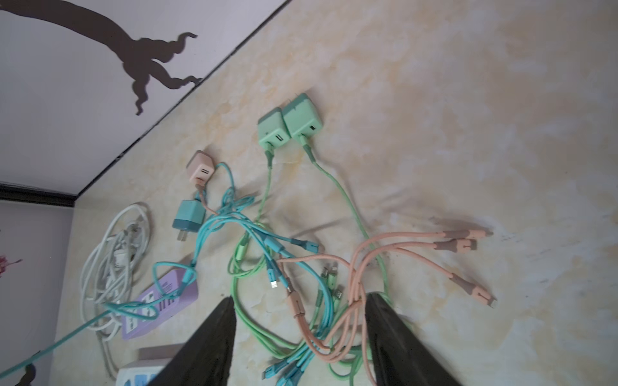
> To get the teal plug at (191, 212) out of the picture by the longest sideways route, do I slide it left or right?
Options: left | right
right
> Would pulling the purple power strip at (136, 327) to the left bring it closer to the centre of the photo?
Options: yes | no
no
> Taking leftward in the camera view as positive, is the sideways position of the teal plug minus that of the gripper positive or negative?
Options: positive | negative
positive
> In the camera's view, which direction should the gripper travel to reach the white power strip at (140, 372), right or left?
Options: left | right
left
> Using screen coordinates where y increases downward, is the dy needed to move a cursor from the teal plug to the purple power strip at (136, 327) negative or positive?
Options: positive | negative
positive
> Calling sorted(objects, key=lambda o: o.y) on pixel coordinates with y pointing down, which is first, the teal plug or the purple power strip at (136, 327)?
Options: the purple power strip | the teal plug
the teal plug
